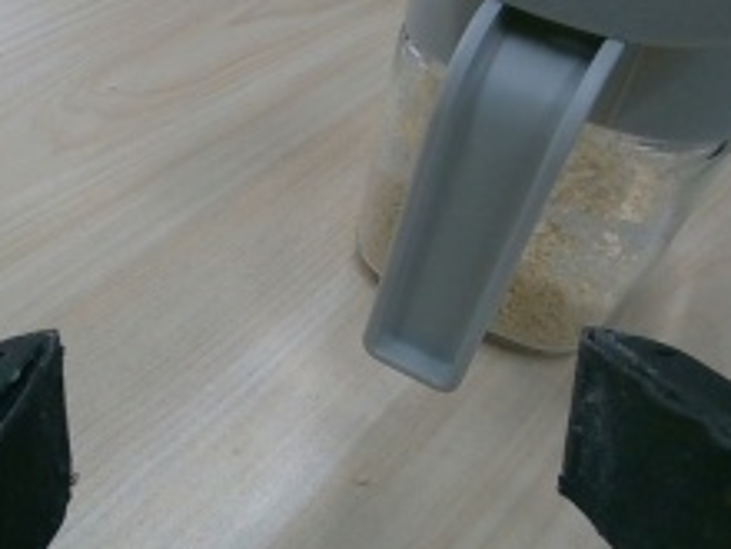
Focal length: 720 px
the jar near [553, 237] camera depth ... 164 mm
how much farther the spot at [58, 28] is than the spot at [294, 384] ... 94 mm
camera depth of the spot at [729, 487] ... 73 mm
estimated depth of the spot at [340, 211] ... 220 mm
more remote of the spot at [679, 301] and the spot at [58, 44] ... The spot at [58, 44]
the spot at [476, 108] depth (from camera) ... 122 mm
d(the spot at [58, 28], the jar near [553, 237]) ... 207 mm
